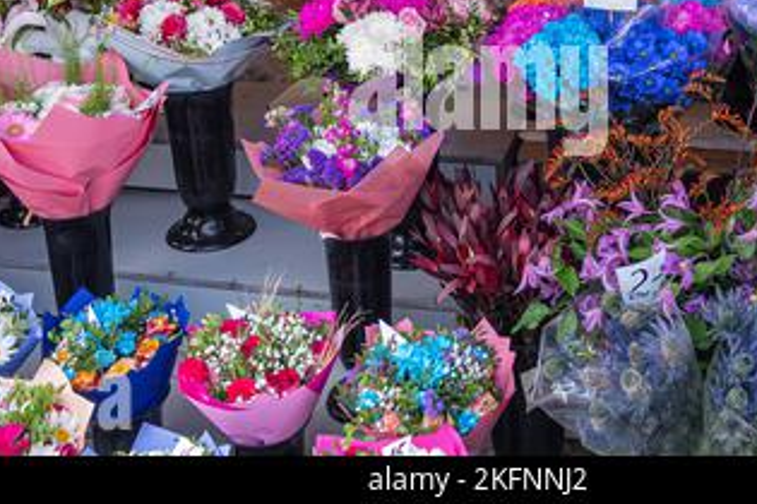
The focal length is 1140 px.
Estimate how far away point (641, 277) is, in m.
1.785
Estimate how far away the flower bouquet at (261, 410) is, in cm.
188.9
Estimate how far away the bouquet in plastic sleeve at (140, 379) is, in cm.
209.2
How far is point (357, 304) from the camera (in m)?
2.312
